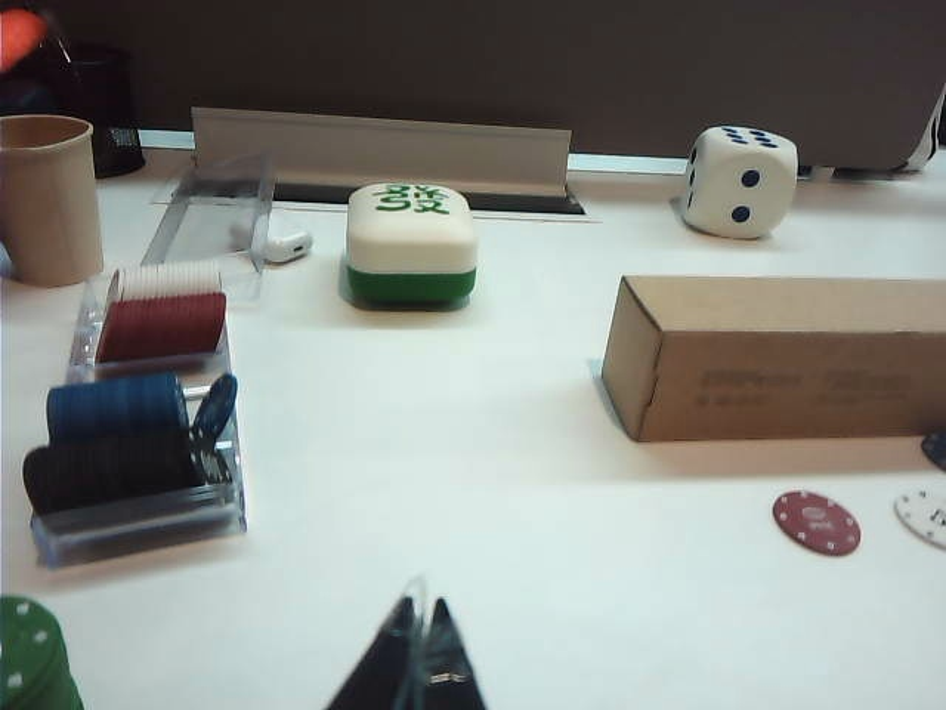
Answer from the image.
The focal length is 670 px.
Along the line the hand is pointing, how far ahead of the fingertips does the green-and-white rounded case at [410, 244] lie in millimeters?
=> 338 millimetres
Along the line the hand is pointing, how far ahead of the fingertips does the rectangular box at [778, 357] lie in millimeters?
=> 231 millimetres
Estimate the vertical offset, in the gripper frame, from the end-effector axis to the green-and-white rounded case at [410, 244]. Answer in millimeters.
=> 63 millimetres down
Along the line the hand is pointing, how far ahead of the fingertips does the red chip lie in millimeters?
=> 174 millimetres
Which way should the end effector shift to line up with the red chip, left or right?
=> right
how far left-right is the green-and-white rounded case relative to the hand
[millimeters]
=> 41 millimetres to the left
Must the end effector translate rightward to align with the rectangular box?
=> yes
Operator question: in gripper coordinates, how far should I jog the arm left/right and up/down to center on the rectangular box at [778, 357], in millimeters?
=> 153 millimetres to the right, 84 millimetres down
